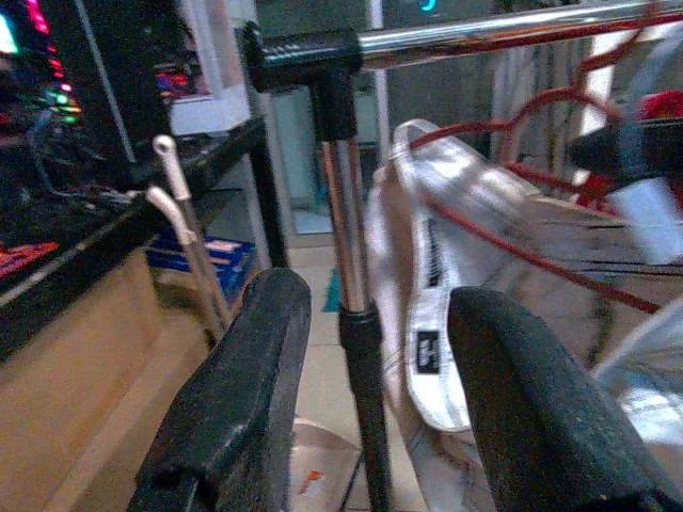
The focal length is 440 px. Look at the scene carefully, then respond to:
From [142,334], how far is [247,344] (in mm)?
837

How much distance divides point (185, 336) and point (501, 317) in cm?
87.4

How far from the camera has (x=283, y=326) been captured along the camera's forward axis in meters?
0.076

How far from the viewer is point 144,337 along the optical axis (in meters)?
0.814

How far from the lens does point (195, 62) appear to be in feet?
3.500

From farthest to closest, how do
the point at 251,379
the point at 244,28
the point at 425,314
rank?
the point at 425,314 > the point at 244,28 > the point at 251,379

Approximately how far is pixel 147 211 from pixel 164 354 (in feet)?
0.903

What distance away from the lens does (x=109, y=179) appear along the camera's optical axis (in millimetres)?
755

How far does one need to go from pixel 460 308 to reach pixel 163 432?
0.065 m

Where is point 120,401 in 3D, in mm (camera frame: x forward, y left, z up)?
(724, 378, -247)

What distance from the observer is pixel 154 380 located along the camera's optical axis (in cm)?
77.2

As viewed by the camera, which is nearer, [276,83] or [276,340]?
[276,340]

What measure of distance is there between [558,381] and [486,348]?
18 mm

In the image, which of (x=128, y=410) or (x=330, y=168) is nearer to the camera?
(x=330, y=168)

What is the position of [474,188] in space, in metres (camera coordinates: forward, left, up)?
(0.358, -0.106, 0.055)

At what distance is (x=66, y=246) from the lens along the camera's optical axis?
0.600 metres

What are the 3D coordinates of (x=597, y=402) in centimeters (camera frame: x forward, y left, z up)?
(6.0, -3.5, -2.1)

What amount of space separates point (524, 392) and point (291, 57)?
0.190 m

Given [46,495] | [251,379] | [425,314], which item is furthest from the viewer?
[46,495]

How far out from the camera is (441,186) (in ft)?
1.187

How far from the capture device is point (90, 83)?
71.3cm

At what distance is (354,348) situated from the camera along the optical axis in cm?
31.6

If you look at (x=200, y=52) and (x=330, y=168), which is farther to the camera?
(x=200, y=52)
